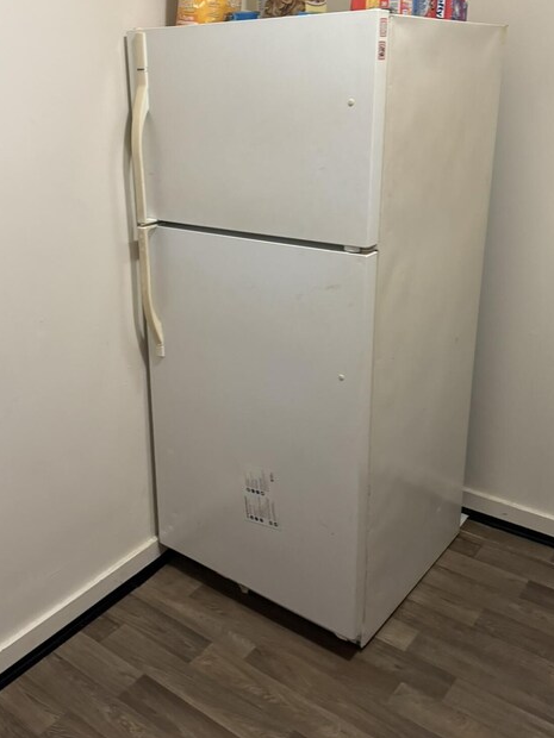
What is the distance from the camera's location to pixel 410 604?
2069 mm

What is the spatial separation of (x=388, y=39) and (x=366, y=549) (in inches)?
44.8

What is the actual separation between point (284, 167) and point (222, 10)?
0.50 metres

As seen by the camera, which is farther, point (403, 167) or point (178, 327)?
point (178, 327)

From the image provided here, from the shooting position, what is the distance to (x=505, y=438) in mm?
2327

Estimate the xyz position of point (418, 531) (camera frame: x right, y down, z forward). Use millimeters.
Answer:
(384, 440, 2051)

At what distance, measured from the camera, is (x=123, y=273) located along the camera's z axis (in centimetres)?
188

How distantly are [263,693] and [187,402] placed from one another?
0.73 metres

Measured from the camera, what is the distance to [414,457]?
6.34 ft

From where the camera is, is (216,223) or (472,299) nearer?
(216,223)

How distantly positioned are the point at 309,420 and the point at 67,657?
2.85 feet

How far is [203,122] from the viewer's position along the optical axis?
1648mm

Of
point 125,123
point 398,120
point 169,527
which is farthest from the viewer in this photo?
point 169,527

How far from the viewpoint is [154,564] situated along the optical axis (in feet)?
7.22

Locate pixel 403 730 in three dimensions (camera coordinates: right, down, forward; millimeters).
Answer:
(278, 800, 1697)

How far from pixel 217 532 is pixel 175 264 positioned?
2.43 feet

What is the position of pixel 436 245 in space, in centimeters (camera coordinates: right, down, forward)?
(38, -30, 178)

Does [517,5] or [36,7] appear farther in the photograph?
[517,5]

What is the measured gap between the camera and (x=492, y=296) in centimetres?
221

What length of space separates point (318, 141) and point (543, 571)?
144cm

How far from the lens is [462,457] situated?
2.25 meters

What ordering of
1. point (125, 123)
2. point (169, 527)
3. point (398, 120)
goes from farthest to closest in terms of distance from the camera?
point (169, 527), point (125, 123), point (398, 120)

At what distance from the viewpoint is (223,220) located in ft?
5.57
